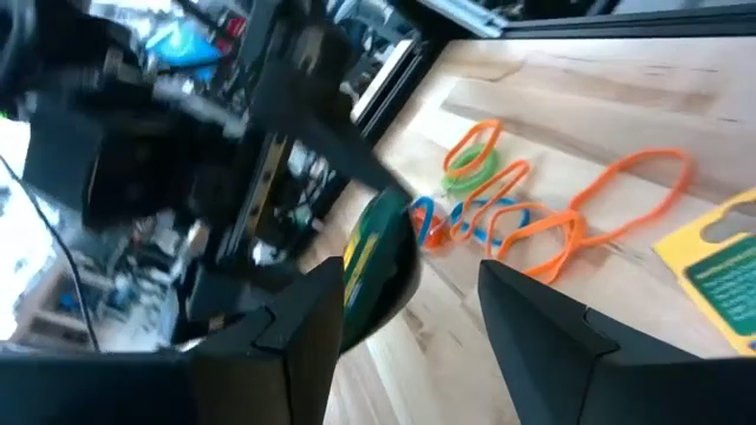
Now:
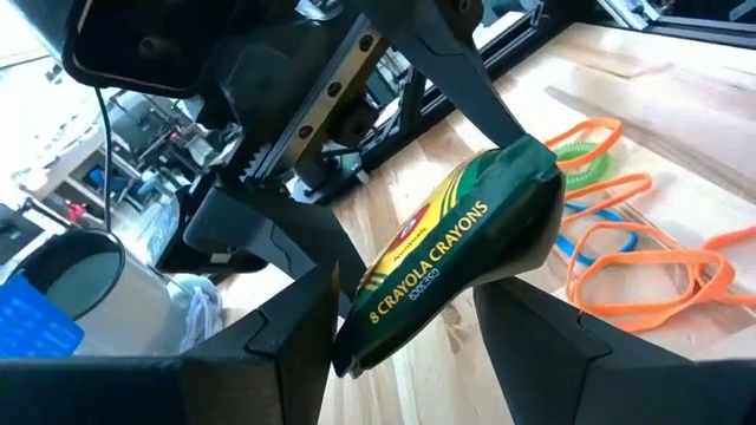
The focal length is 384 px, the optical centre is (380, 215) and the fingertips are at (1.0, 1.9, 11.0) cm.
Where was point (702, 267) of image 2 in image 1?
[571, 223]
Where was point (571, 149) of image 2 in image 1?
[469, 153]
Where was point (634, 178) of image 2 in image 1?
[516, 166]
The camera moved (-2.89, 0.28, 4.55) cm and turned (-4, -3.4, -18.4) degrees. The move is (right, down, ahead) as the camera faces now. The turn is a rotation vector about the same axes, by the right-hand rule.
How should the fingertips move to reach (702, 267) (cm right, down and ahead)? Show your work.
Match in image 1: (571, 223)
Lens distortion: small
With the camera's turn undone = (571, 223) rotated by (4, 3.4, 18.4) degrees = (591, 262)
Disparity in x = 591 − 702 = -111 px
Pixels from centre = 591 − 380 = 211 px
Depth = (focal length × move right − pixels from centre × move ahead) / disparity = (384 × (-2.89) − 211 × 4.55) / (-111) = (-1109.76 − 960.05) / (-111) = -2069.81 / (-111) = 18.6 cm
Right of the camera ≈ 15.9 cm
Down from the camera ≈ 2.6 cm
From the fingertips = (right, down, depth) − fingertips = (15.9, 2.6, 18.6) − (1.0, 1.9, 11.0) = (14.9, 0.7, 7.6) cm
Would closing now pinch that exact spot? no
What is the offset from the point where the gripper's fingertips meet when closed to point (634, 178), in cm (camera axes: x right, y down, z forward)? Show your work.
Match in image 1: (516, 166)
Lens distortion: small
With the camera's turn undone = (516, 166) rotated by (4, 3.4, 18.4) degrees = (556, 188)
Disparity in x = 556 − 634 = -78 px
Pixels from centre = 556 − 380 = 176 px
Depth = (focal length × move right − pixels from centre × move ahead) / disparity = (384 × (-2.89) − 176 × 4.55) / (-78) = (-1109.76 − 800.8) / (-78) = -1910.56 / (-78) = 24.5 cm
Right of the camera ≈ 16.5 cm
Down from the camera ≈ -2.4 cm
From the fingertips = (right, down, depth) − fingertips = (16.5, -2.4, 24.5) − (1.0, 1.9, 11.0) = (15.5, -4.3, 13.5) cm
Would closing now pinch that exact spot? no
